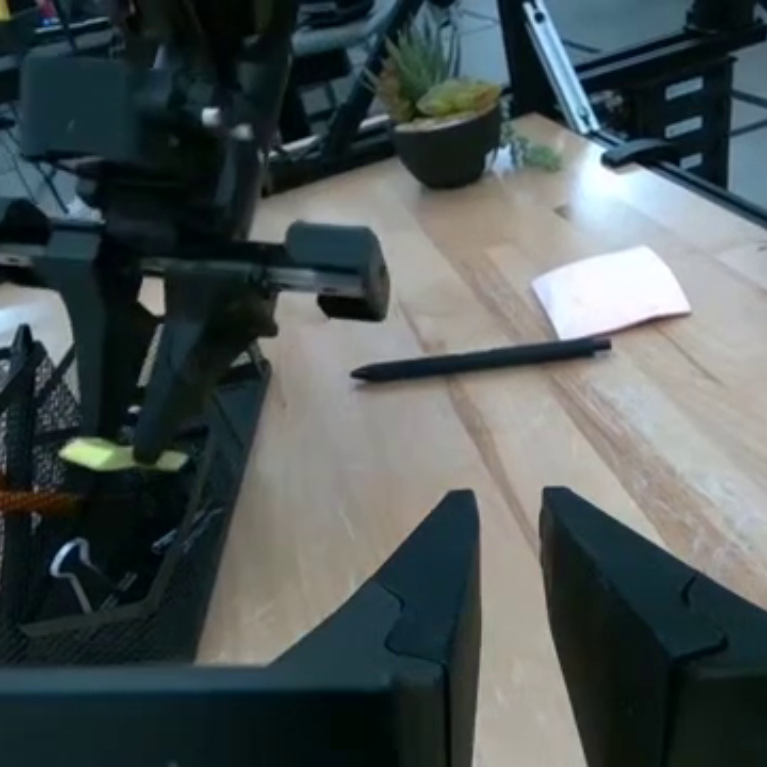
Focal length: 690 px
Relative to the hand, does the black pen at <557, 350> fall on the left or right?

Right

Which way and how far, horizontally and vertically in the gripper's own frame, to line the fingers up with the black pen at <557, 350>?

Right: 2.1 in; down: 2.0 in

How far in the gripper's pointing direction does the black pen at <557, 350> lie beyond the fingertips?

10.2 in

